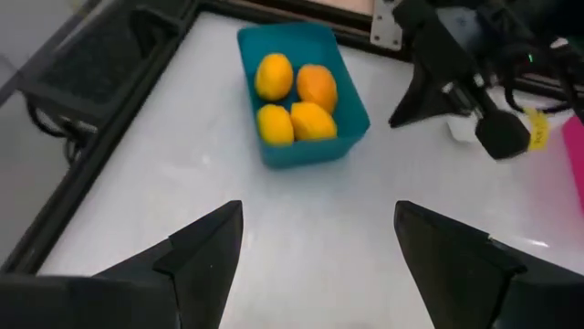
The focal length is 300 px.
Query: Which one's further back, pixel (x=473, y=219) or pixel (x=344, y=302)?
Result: Pixel (x=473, y=219)
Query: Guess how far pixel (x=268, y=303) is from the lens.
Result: Around 29.5 cm
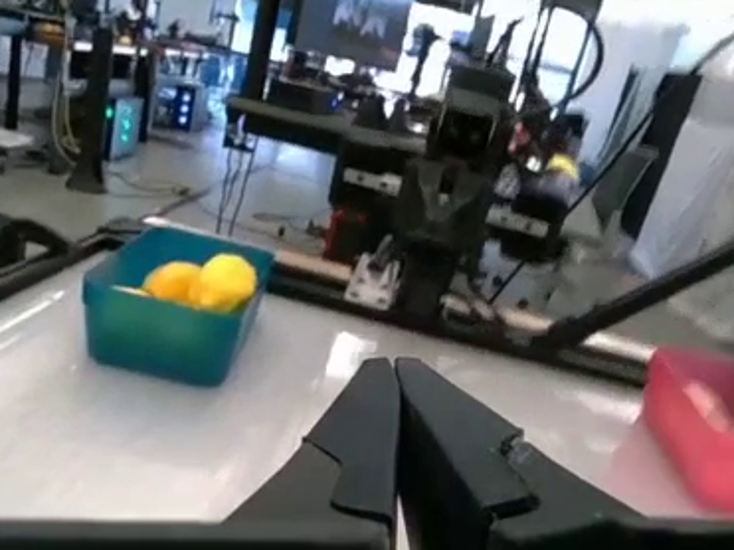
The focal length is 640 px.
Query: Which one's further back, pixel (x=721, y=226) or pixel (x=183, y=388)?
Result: Pixel (x=721, y=226)
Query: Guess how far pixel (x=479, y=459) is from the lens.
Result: Around 7.0 cm
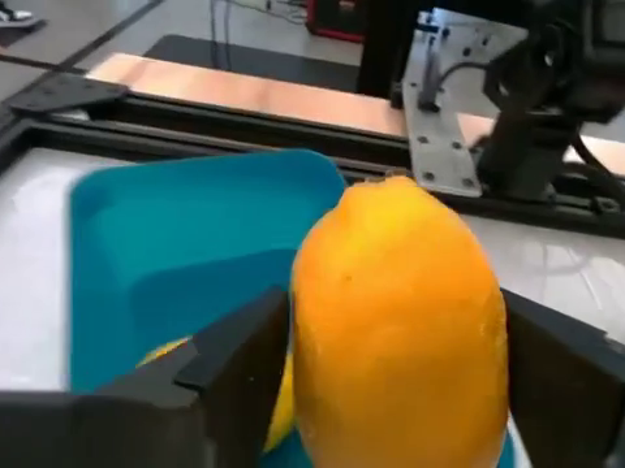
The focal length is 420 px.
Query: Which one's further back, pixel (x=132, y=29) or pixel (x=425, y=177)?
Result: Pixel (x=132, y=29)
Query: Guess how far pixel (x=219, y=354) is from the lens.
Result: Around 7.0 cm
